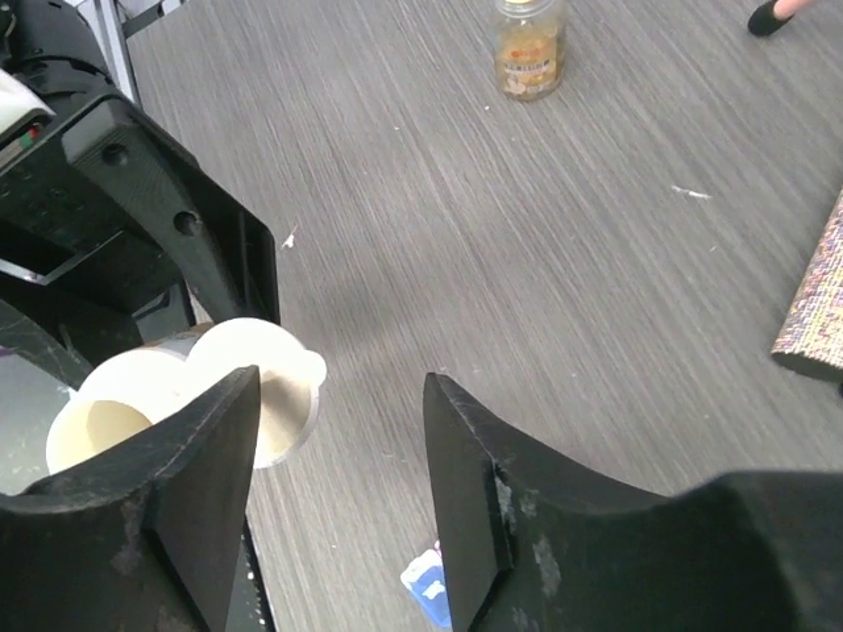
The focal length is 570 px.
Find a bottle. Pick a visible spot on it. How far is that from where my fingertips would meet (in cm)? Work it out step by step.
Where the fingertips would meet: at (336, 382), depth ≈ 14.9 cm
Bottle: at (528, 55), depth ≈ 39.0 cm
Forward = object depth − fingertip depth = 39.0 − 14.9 = 24.1 cm
Right of the fingertips ≈ 12.7 cm
Down from the fingertips ≈ -19.8 cm
Total distance = √(forward² + right² + down²) = √(24.1² + 12.7² + (-19.8)²) = 33.7 cm
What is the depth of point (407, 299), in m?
0.42
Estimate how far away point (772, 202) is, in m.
0.36
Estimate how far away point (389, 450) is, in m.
0.40
